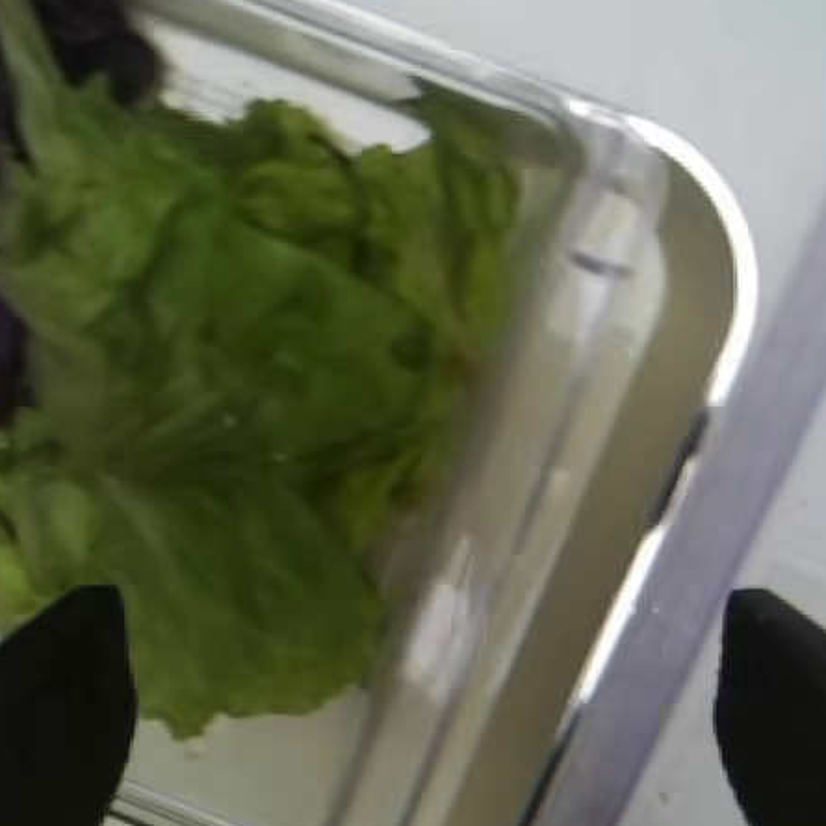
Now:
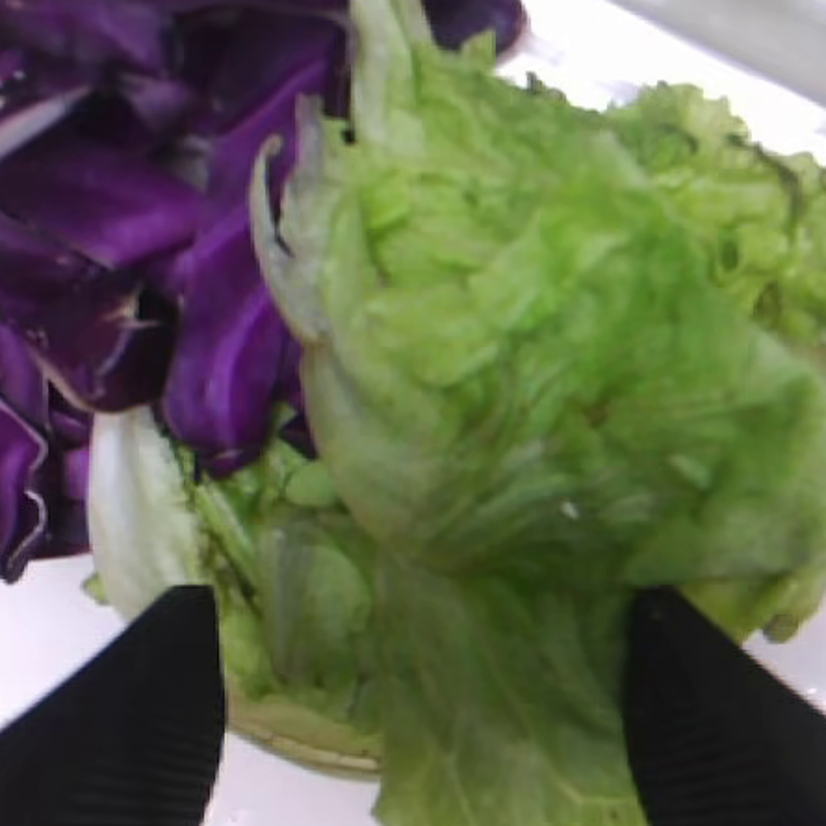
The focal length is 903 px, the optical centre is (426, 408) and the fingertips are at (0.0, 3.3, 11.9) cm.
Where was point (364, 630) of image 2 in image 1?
[97, 541]
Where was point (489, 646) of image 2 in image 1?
[185, 536]
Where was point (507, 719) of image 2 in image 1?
[204, 590]
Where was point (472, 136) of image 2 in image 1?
[102, 147]
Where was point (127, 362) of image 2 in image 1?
out of view
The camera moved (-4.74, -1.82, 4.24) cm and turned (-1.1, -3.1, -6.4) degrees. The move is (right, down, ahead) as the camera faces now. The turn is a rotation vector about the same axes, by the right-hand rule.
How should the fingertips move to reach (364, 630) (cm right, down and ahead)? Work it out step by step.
Same point in image 1: (97, 541)
Lens distortion: small
With the camera's turn undone = (97, 541) rotated by (1.1, 3.1, 6.4) degrees = (140, 487)
Parallax in x = 140 - 364 = -224 px
Pixels from centre = 140 - 426 = -286 px
Depth = (focal length × move right - pixels from centre × move ahead) / parallax = (903 × (-4.74) - (-286) × 4.24) / (-224) = (-4280.22 - (-1212.64)) / (-224) = -3067.58 / (-224) = 13.7 cm
Right of the camera = (x - centre x) × depth / focal length = (364 - 426) × 13.7 / 903 = -0.9 cm
Down from the camera = (y - centre y) × depth / focal length = (630 - 408) × 13.7 / 903 = 3.4 cm
From the fingertips = (right, down, depth) - fingertips = (-0.9, 3.4, 13.7) - (0.0, 3.3, 11.9) = (-0.9, 0.1, 1.8) cm
If I closed now, would that point be between the fingertips? no
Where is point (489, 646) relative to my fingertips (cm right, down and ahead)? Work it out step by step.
Same point in image 1: (185, 536)
Lens distortion: small
With the camera's turn undone = (185, 536) rotated by (1.1, 3.1, 6.4) degrees = (225, 492)
Parallax in x = 225 - 489 = -264 px
Pixels from centre = 225 - 426 = -201 px
Depth = (focal length × move right - pixels from centre × move ahead) / parallax = (903 × (-4.74) - (-201) × 4.24) / (-264) = (-4280.22 - (-852.24)) / (-264) = -3427.98 / (-264) = 13.0 cm
Right of the camera = (x - centre x) × depth / focal length = (489 - 426) × 13.0 / 903 = 0.9 cm
Down from the camera = (y - centre y) × depth / focal length = (646 - 408) × 13.0 / 903 = 3.4 cm
From the fingertips = (right, down, depth) - fingertips = (0.9, 3.4, 13.0) - (0.0, 3.3, 11.9) = (0.9, 0.1, 1.1) cm
If I closed now, would that point be between the fingertips? maybe
